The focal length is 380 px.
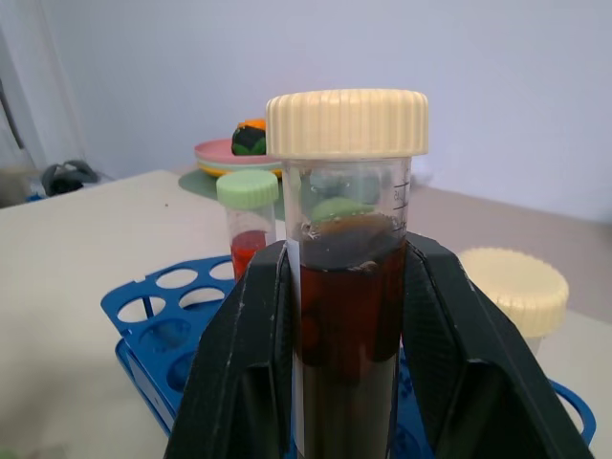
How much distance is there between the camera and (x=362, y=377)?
8.1 cm

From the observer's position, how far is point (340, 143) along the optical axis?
69 mm

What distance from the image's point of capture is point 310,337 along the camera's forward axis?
81 mm

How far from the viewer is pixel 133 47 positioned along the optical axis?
2.852 ft

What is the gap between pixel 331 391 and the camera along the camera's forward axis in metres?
0.083

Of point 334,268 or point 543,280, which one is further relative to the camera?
point 543,280

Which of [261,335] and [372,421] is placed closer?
[261,335]

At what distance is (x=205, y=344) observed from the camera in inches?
2.49

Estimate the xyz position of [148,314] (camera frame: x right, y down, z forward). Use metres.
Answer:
(-0.095, 0.053, 0.236)

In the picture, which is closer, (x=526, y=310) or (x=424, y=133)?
(x=424, y=133)

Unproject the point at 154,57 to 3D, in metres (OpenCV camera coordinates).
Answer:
(-0.328, -0.383, 0.841)

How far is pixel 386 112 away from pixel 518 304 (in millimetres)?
81

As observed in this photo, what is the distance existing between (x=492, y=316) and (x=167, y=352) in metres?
0.167

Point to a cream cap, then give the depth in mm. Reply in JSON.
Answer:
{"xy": [347, 126], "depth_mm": 69}

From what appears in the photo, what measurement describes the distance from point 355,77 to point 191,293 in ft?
1.422

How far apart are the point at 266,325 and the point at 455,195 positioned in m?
0.493

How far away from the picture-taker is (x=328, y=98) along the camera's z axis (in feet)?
0.225

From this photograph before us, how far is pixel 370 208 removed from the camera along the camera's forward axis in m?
0.075
